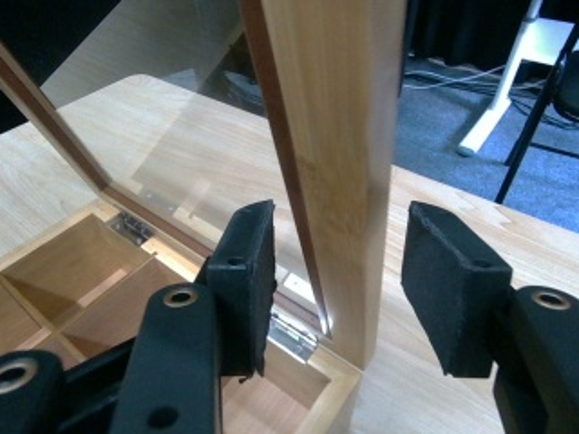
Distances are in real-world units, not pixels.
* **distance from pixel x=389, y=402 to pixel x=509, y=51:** 196.6 cm
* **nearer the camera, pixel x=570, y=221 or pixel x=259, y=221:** Pixel x=259, y=221
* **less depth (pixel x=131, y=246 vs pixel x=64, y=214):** Pixel x=131, y=246
